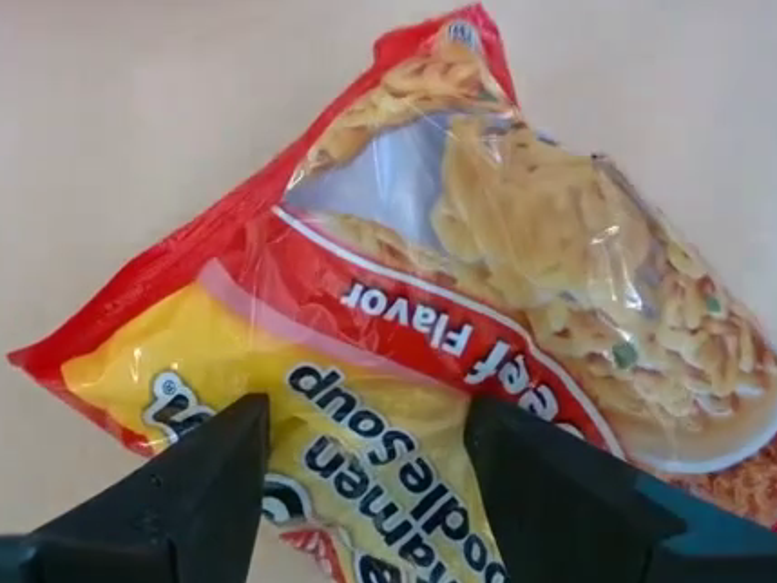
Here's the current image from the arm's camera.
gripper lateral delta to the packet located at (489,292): 20 millimetres right
